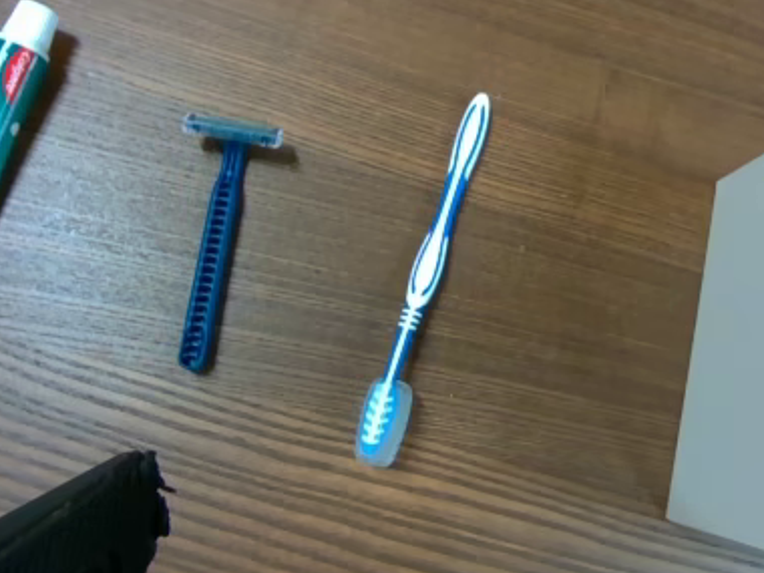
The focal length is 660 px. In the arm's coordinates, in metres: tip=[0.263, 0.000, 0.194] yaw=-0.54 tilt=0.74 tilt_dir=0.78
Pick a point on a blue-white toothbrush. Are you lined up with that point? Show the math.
Blue-white toothbrush: at (385, 415)
Where the gripper would land, going straight down: (376, 445)
Gap right in the picture: about 0.003 m
Gap up in the picture: about 0.012 m
Picture right, in the arm's axes = (cos(yaw), sin(yaw)) = (cos(-0.54), sin(-0.54)) = (0.858, -0.514)
Picture up, in the arm's axes = (-sin(yaw), cos(yaw)) = (0.514, 0.858)
Move = gap right * picture right + gap up * picture up = 0.003 * (0.858, -0.514) + 0.012 * (0.514, 0.858) = (0.009, 0.009) m
Goal = tip + move = (0.263, 0.000) + (0.009, 0.009) = (0.272, 0.009) m
Length of the move = sqrt(0.009^2 + 0.009^2) = 0.013 m
Lined up (within 0.02 m)? 0.013 < 0.02, so yes
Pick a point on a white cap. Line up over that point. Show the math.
White cap: at (31, 23)
Where the gripper would land, going straight down: (376, 445)
Gap right in the picture: about -0.157 m
Gap up in the picture: about 0.176 m
Picture right, in the arm's axes = (cos(yaw), sin(yaw)) = (cos(-0.54), sin(-0.54)) = (0.858, -0.514)
Picture up, in the arm's axes = (-sin(yaw), cos(yaw)) = (0.514, 0.858)
Move = gap right * picture right + gap up * picture up = -0.157 * (0.858, -0.514) + 0.176 * (0.514, 0.858) = (-0.044, 0.232) m
Goal = tip + move = (0.263, 0.000) + (-0.044, 0.232) = (0.219, 0.232) m
Length of the move = sqrt((-0.044)^2 + 0.232^2) = 0.236 m
Lined up to begin with (within 0.02 m)? 0.236 >= 0.02, so no
